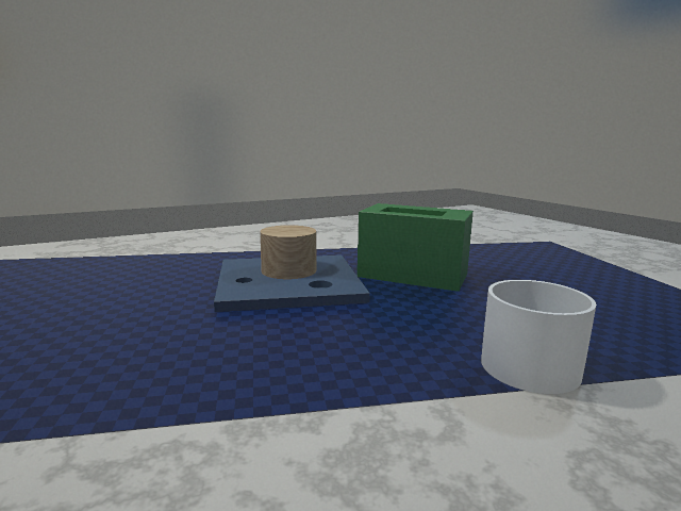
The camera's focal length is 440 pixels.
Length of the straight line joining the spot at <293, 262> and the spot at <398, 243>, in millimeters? 93 millimeters
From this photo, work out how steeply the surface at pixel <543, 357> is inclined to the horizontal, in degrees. 90°
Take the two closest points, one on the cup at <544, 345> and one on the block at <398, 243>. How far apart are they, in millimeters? 99 millimeters
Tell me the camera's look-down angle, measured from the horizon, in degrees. 15°
